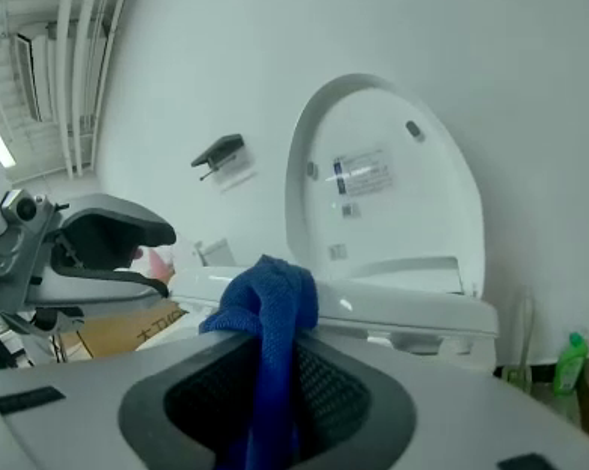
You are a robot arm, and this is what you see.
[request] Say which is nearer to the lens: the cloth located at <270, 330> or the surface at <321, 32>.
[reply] The cloth located at <270, 330>.
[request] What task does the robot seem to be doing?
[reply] Wiping down a toilet
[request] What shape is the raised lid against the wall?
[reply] Rounded oval
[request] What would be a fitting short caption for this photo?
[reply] Robot gripper holding a blue cloth near a toilet
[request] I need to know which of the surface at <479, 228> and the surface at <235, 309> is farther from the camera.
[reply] The surface at <479, 228>.
